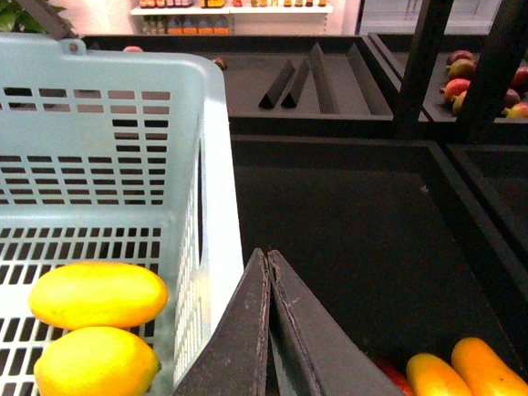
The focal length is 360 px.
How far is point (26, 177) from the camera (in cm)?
36.8
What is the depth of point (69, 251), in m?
0.378
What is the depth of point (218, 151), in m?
0.229
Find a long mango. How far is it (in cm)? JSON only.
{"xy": [98, 295], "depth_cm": 30.0}
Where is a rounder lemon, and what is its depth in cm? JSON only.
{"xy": [95, 363], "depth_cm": 26.3}
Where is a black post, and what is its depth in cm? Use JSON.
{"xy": [423, 40], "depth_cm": 68.4}
